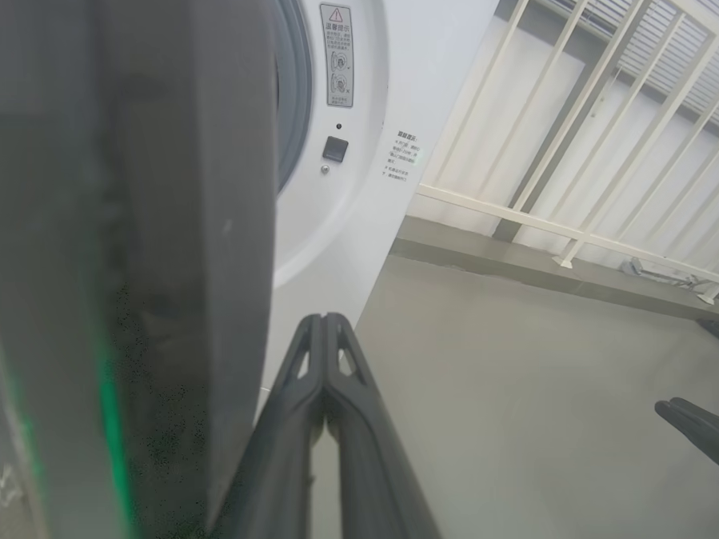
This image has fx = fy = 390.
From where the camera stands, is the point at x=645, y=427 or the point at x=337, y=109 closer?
point at x=337, y=109
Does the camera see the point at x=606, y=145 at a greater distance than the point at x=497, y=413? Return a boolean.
true
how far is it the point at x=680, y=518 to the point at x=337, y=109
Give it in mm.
922
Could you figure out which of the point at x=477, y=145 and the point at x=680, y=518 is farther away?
point at x=477, y=145
